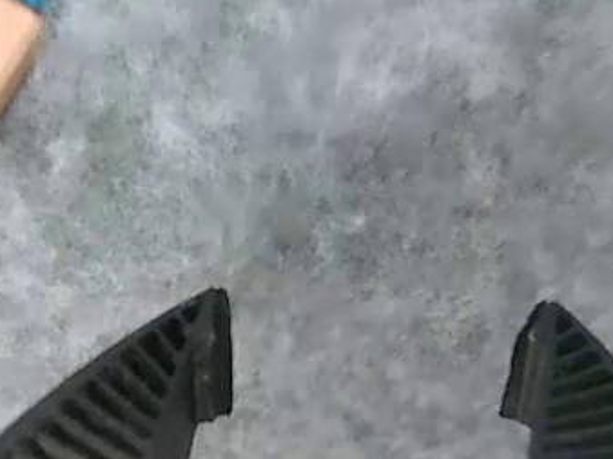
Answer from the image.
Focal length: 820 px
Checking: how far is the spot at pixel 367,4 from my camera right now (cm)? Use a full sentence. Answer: The camera sees the spot at pixel 367,4 at a depth of 14.3 centimetres.
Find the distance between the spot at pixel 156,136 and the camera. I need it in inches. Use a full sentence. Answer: Measured from the camera, the spot at pixel 156,136 is 5.7 inches away.
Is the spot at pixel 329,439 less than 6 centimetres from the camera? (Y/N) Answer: N
